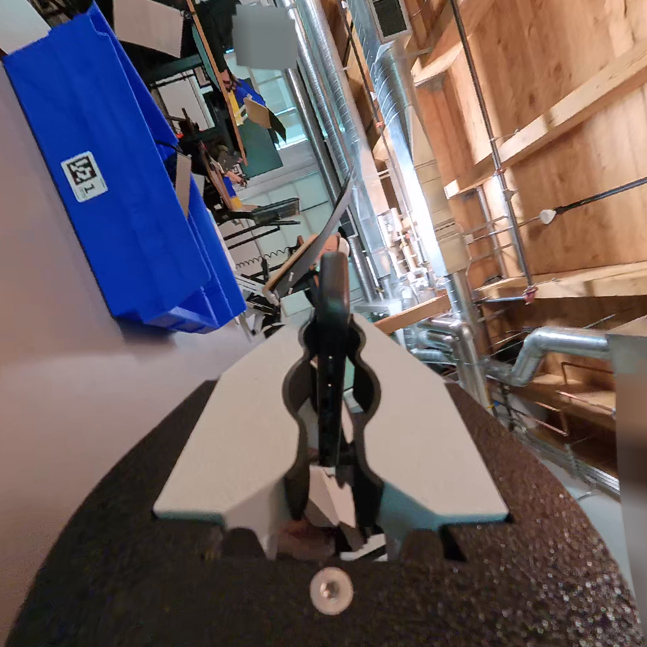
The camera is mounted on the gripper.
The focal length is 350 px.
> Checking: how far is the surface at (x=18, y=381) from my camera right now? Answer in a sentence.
The range from the camera to the surface at (x=18, y=381) is 0.21 metres.
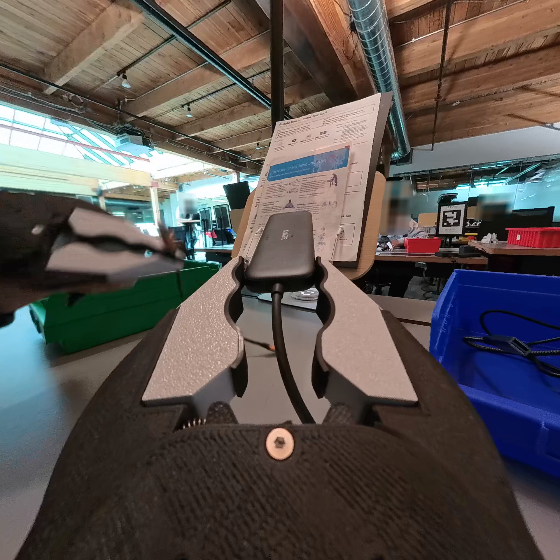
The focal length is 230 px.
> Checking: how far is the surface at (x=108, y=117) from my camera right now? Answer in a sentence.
The range from the camera to the surface at (x=108, y=117) is 4.72 metres.
